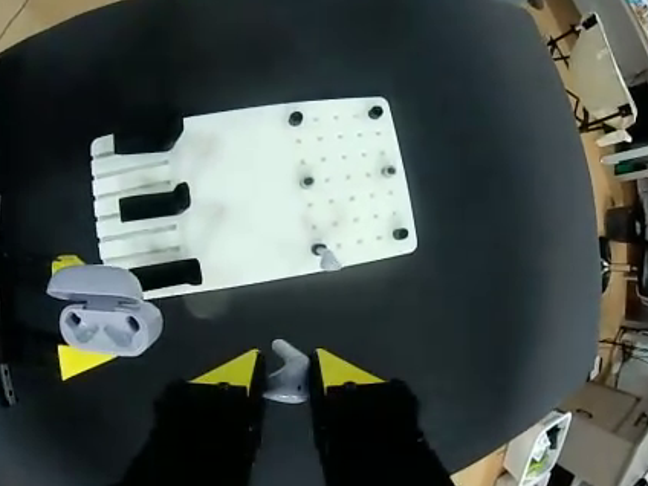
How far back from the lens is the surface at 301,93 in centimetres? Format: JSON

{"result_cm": 29.0}

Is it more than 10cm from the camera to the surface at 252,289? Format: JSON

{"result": true}

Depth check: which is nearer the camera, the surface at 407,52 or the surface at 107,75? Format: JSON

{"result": "surface at 107,75"}

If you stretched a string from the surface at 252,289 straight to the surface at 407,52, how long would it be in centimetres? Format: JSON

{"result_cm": 30.8}

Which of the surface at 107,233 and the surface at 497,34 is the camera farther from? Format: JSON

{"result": "surface at 497,34"}

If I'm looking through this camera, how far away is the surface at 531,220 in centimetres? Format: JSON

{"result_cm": 35.3}

